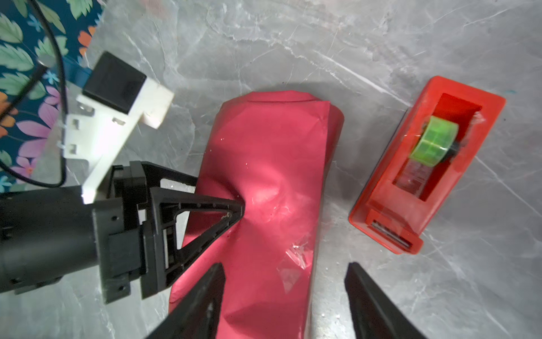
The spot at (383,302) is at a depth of 66 mm.
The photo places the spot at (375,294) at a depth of 70 mm.
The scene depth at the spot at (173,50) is 375 mm.
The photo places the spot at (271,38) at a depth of 318 mm.
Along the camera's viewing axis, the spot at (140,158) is 330 mm out.
